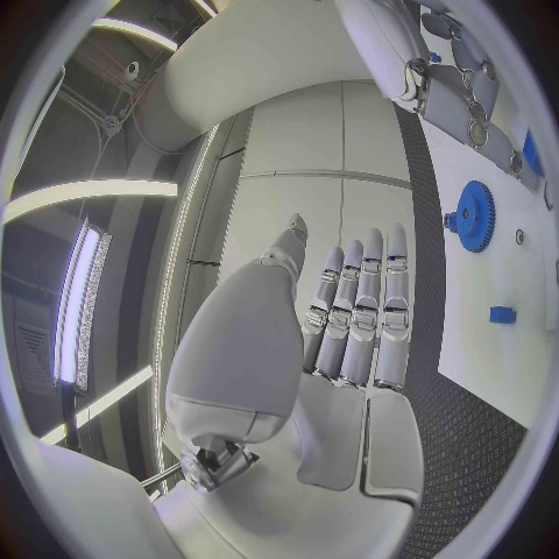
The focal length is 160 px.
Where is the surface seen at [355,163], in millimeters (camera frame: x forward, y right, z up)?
(841, 463, 604)

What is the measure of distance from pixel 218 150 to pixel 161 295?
160.1cm

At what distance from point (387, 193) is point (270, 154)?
0.88 m

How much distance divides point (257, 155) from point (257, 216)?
18.55 inches

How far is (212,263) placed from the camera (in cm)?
150.3

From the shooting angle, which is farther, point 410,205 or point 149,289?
point 149,289

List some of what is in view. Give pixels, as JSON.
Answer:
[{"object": "gear", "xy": [474, 214]}]

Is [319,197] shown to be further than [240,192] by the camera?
No

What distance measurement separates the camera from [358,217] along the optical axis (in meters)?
0.82

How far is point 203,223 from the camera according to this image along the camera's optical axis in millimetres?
1640

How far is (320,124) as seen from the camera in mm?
956

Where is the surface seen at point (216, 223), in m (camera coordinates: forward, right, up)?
(1.555, -0.712, 0.503)

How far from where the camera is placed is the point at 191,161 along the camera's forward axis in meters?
1.41

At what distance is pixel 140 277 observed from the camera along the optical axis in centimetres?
126.7

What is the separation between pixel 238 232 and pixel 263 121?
0.90 metres

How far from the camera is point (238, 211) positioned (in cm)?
115.2

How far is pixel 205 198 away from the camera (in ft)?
5.48
